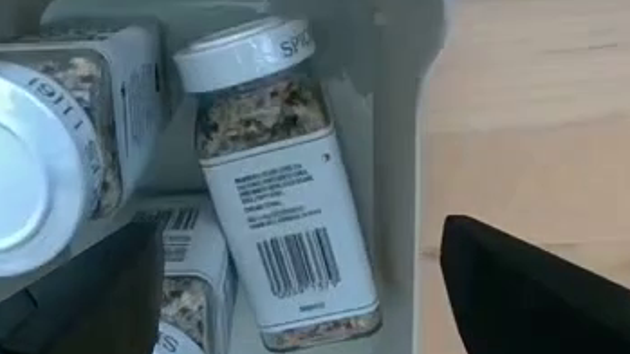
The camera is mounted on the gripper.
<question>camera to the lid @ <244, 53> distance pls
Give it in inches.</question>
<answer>6.6 inches</answer>
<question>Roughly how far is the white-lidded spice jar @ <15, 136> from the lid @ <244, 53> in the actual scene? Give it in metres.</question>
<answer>0.075 metres</answer>
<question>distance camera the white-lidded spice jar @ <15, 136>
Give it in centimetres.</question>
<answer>11.2 centimetres</answer>
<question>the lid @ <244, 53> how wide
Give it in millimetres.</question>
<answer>16 millimetres</answer>
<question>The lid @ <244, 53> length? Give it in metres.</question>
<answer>0.040 metres</answer>
